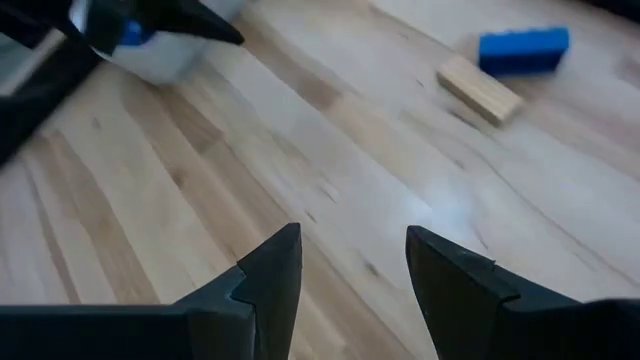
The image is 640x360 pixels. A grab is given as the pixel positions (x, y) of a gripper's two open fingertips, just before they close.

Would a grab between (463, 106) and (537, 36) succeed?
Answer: Yes

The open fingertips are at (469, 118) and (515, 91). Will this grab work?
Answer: Yes

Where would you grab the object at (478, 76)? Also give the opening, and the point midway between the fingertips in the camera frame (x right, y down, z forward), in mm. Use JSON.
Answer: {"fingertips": [[459, 50], [536, 106]], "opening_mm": 87, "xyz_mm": [151, -94, 284]}

